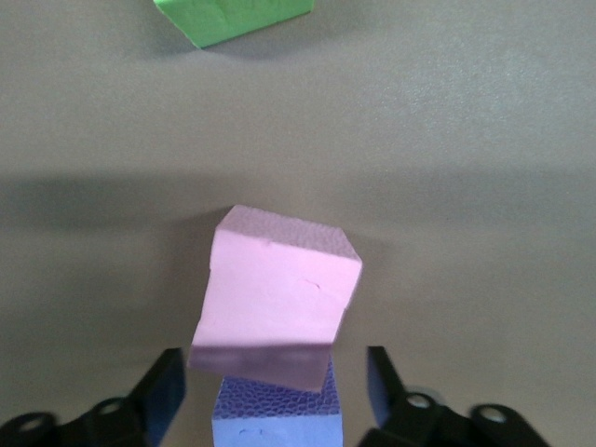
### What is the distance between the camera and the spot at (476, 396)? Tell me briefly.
In this image, the depth of the spot at (476, 396) is roughly 22.3 cm.

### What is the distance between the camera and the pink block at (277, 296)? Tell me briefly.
In this image, the depth of the pink block at (277, 296) is roughly 13.3 cm.

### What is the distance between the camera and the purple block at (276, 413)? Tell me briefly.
In this image, the depth of the purple block at (276, 413) is roughly 13.9 cm.

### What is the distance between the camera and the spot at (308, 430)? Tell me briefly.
In this image, the depth of the spot at (308, 430) is roughly 13.9 cm.

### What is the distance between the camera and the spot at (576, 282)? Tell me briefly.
In this image, the depth of the spot at (576, 282) is roughly 20.8 cm.

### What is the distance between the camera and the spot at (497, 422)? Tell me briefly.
In this image, the depth of the spot at (497, 422) is roughly 9.6 cm.

